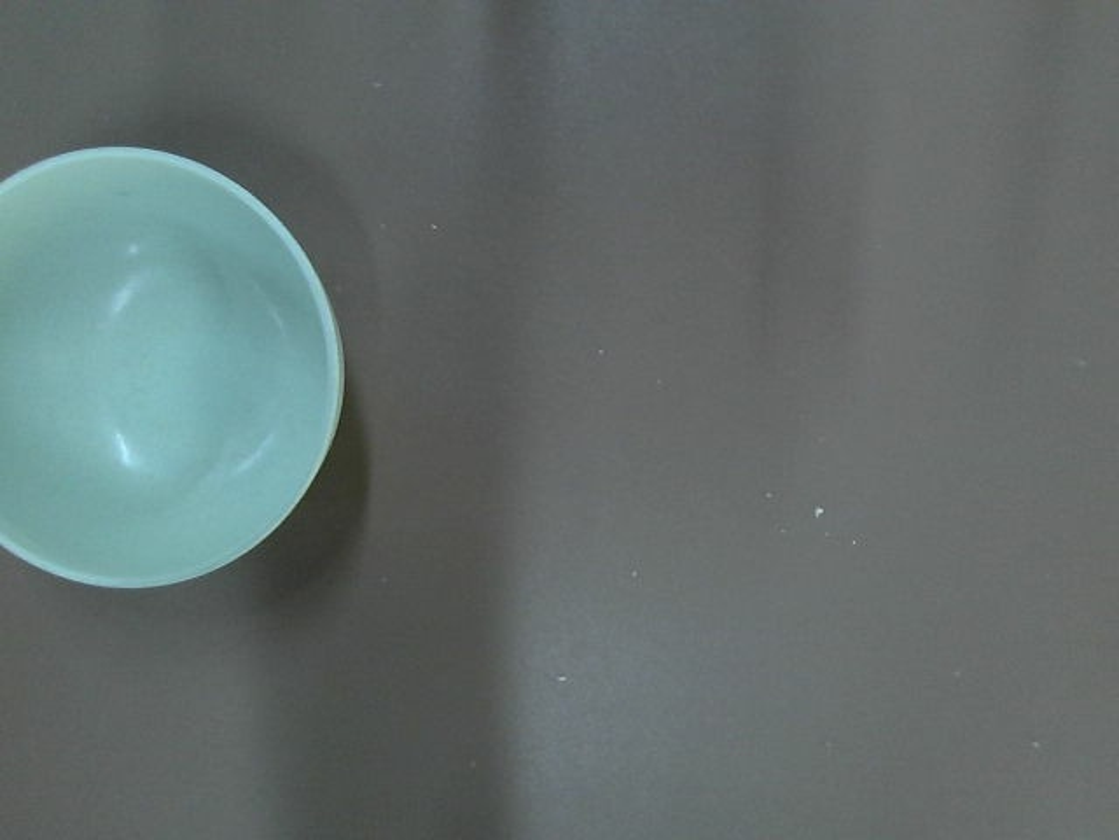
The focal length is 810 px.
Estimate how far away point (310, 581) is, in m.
0.31
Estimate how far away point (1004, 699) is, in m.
0.30
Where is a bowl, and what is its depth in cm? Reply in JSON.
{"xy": [172, 349], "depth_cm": 30.3}
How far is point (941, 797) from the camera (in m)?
0.30
